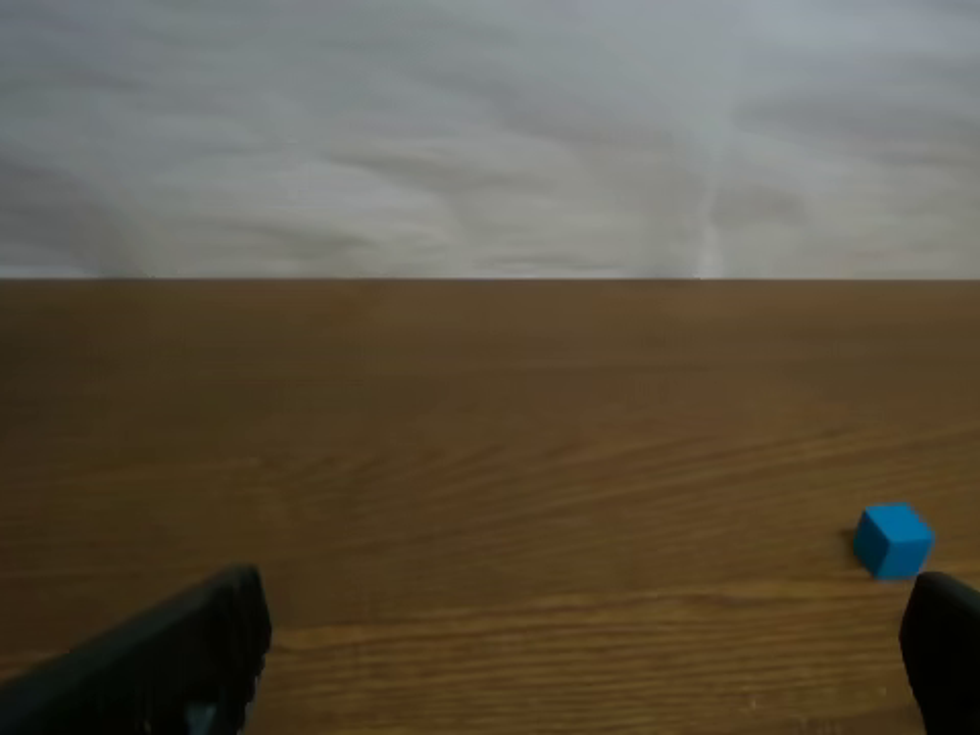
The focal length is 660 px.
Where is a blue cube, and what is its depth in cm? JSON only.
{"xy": [893, 540], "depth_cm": 33.3}
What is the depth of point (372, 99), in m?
0.55
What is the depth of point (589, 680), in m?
0.28
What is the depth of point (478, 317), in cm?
57.2
